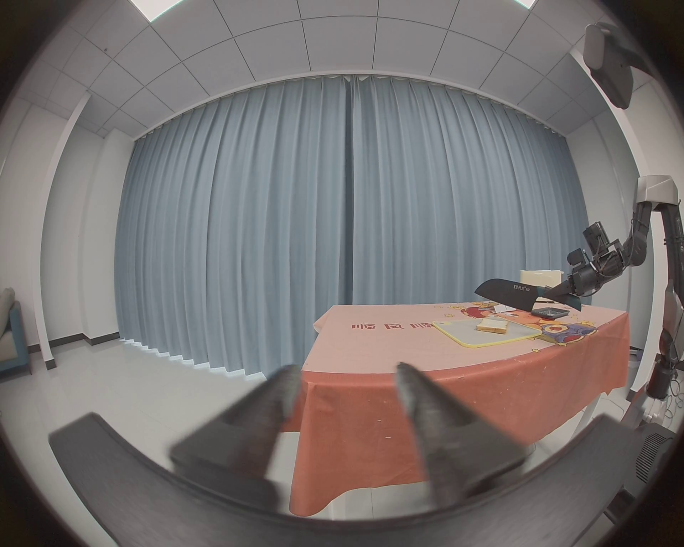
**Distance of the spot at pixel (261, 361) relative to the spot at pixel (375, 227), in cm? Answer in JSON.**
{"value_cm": 139.7}

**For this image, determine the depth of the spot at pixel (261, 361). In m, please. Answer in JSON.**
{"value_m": 1.352}

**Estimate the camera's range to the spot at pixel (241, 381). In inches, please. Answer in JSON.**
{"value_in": 49.4}

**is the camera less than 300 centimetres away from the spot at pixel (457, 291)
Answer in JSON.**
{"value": true}

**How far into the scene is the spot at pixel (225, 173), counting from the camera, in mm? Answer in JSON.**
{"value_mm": 1329}

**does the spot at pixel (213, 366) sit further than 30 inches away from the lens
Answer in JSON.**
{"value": true}

